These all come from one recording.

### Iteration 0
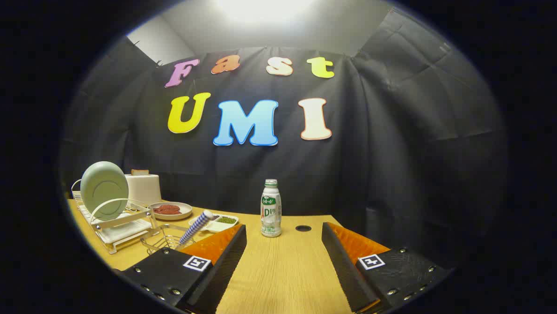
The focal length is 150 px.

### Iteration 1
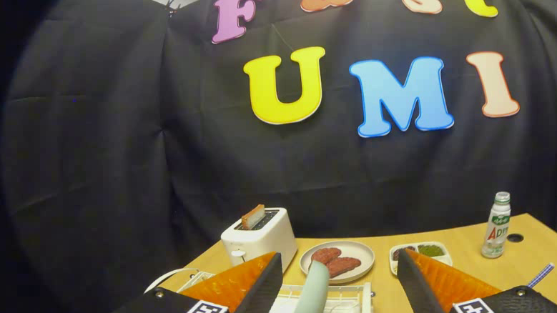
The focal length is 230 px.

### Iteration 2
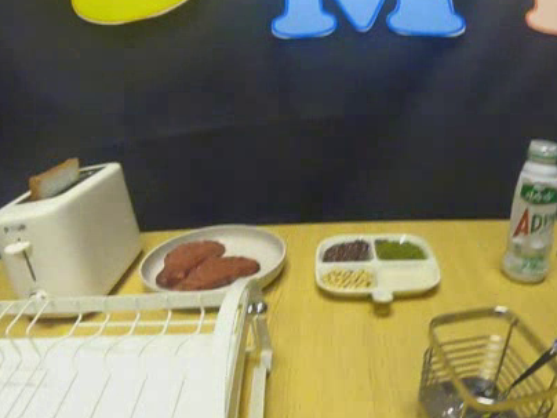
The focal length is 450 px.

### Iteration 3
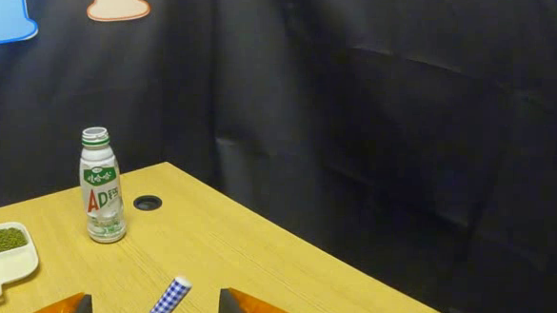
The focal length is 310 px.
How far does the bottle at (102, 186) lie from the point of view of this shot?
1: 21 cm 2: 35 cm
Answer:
2
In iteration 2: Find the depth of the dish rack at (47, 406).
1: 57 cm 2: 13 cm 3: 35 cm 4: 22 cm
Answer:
3
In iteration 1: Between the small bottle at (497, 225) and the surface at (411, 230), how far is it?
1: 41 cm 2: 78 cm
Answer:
1
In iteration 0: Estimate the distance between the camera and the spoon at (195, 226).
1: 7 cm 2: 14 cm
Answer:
2
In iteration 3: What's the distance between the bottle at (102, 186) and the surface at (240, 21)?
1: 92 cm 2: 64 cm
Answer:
2
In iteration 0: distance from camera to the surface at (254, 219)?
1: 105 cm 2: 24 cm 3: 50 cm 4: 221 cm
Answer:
3
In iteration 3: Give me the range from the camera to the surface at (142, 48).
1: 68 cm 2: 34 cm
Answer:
1
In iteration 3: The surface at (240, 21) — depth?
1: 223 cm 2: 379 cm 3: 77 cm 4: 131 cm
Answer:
3
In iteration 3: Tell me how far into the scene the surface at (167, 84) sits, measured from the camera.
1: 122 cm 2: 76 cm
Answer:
2
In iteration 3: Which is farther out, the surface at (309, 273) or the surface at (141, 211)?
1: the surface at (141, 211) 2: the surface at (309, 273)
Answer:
1
